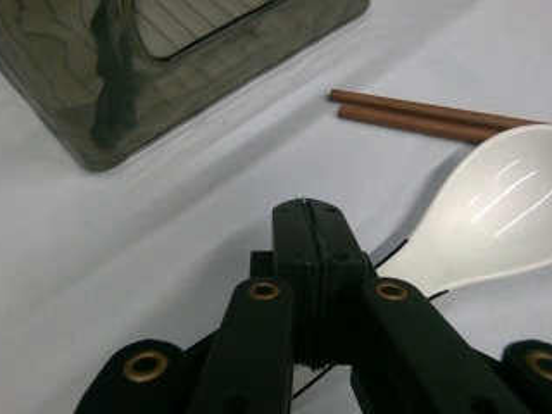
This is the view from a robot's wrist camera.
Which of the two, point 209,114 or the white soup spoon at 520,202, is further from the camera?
Point 209,114, by depth.
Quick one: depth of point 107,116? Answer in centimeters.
I'd say 11.9 centimeters.
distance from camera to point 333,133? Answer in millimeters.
Close to 148 millimeters.
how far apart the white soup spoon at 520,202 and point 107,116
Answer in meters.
About 0.135 meters apart.
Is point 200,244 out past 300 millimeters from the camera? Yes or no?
No.
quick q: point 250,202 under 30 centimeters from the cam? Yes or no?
Yes.
